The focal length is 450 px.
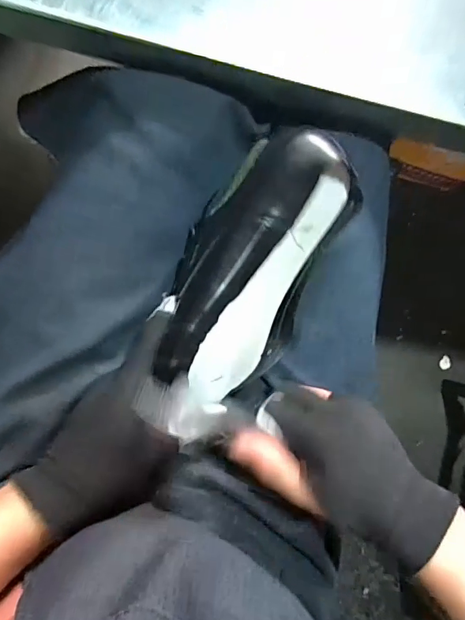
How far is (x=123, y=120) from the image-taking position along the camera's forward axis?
0.339 m

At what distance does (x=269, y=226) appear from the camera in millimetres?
308

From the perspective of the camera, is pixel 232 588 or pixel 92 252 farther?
pixel 92 252

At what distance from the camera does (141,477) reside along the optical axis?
30.0 cm

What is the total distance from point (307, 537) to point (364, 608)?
944mm

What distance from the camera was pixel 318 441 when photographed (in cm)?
30.3

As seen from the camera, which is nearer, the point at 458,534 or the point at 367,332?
the point at 458,534

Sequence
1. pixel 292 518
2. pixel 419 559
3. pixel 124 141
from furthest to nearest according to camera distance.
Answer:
pixel 292 518 → pixel 124 141 → pixel 419 559

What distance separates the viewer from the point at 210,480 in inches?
13.78

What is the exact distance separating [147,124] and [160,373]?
182mm

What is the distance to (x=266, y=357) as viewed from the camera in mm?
363

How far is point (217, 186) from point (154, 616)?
289 millimetres

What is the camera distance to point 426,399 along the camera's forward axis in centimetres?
114.3

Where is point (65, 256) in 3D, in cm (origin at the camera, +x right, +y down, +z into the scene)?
(-12.8, -4.1, 34.6)

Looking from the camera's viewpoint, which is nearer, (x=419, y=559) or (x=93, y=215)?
(x=419, y=559)

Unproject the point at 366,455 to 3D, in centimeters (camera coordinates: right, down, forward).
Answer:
(9.1, 9.9, 30.7)

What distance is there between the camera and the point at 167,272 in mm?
365

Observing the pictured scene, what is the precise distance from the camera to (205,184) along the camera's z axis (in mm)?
361

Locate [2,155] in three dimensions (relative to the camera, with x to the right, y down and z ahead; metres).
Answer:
(-0.529, -0.354, 1.036)

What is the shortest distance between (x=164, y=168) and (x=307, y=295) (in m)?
0.148

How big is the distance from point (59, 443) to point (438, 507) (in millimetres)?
260

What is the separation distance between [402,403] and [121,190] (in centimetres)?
105.0

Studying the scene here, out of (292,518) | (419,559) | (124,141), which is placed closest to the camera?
(419,559)
